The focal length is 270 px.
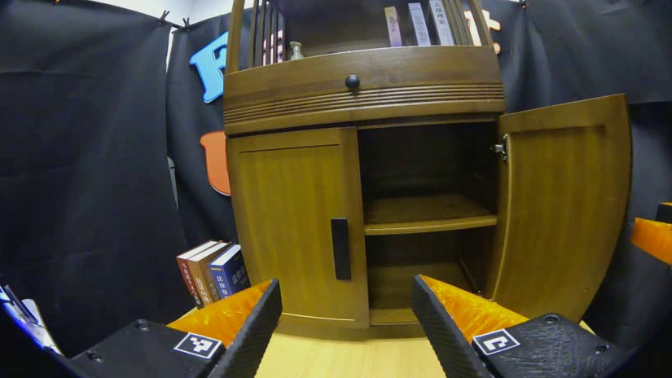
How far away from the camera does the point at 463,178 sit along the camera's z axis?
715mm

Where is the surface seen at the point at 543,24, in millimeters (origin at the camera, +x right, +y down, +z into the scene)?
(929, -814, 649)

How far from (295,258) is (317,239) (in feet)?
0.23

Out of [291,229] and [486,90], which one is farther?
[291,229]

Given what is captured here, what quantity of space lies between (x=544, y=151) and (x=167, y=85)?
1329 millimetres

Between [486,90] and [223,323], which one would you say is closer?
[223,323]

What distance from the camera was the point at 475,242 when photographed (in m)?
0.60

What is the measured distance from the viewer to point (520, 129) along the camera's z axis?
1.025 feet

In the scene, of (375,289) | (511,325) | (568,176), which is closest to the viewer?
(511,325)

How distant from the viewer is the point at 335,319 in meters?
0.51

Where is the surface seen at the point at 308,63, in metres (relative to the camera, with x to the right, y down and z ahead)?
(-0.054, -0.259, 0.424)

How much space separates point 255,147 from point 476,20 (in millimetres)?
529

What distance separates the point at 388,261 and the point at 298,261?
0.43 metres

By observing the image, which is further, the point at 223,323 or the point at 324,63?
the point at 324,63

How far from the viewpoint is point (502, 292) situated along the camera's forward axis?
392mm

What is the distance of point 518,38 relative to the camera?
0.75 m

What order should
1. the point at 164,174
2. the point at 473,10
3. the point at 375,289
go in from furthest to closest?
the point at 164,174 → the point at 375,289 → the point at 473,10

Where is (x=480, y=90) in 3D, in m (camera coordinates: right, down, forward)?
(0.249, -0.188, 0.368)

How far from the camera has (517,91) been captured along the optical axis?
0.81 metres

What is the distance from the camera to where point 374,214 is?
547 mm

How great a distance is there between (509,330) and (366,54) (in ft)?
1.54

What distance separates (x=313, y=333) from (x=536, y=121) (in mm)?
707

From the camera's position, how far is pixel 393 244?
82.8 cm
